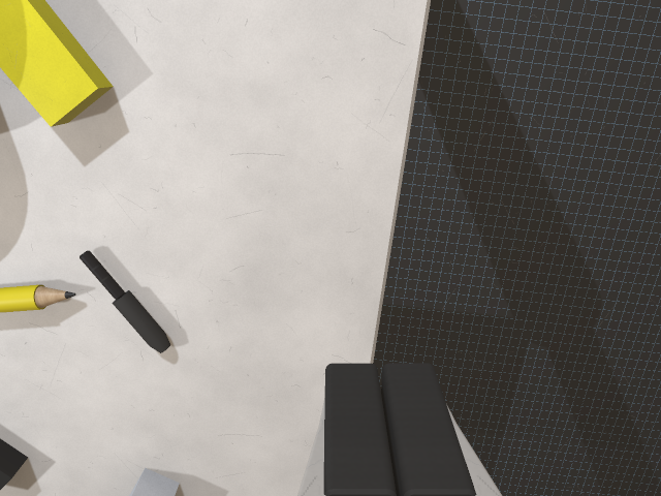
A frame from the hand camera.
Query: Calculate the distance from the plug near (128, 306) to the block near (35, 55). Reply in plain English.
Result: The straight-line distance between the plug near (128, 306) and the block near (35, 55) is 12.8 centimeters.
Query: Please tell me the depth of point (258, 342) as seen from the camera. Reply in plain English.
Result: Point (258, 342) has a depth from the camera of 29.3 centimeters.
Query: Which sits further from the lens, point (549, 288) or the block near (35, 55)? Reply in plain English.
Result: Measured from the camera, the farther of the block near (35, 55) and point (549, 288) is point (549, 288).
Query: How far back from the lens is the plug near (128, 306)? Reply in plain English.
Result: The plug near (128, 306) is at a depth of 27.5 centimeters.
